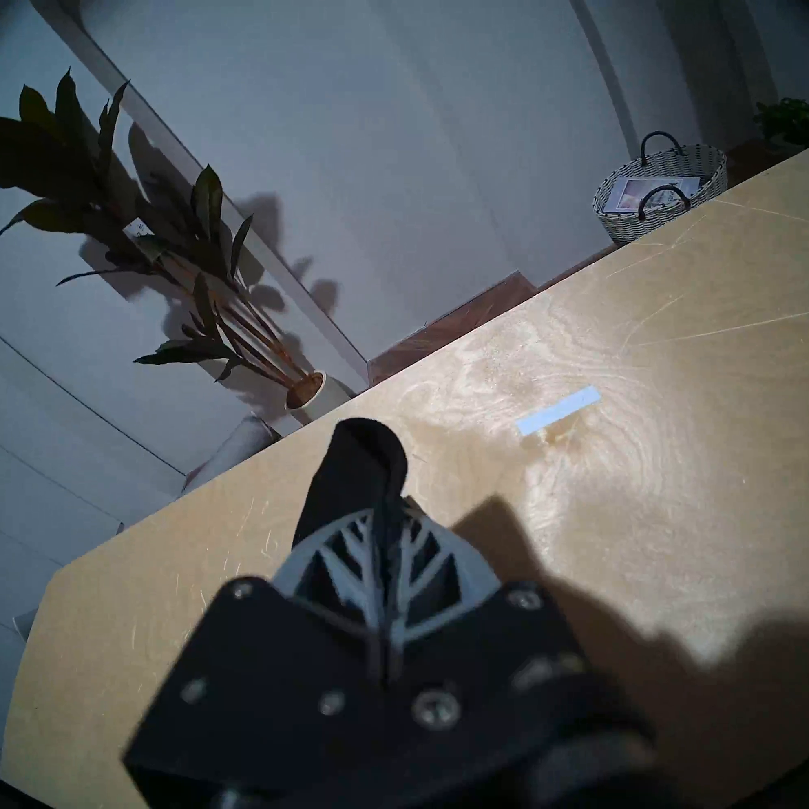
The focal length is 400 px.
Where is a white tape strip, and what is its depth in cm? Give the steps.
Position in the image: (558, 410)
Opposite edges: (518, 430), (599, 391)
Span in the image = √((599 − 518)² + (430 − 391)²) = 90 px
Physical span ≈ 4.5 cm
Distance = focal length × physical span / span in the image = 400 × 4.5 / 90 = 20.0 cm
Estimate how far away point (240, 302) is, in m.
1.449
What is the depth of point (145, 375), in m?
1.802
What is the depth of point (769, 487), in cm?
12.3
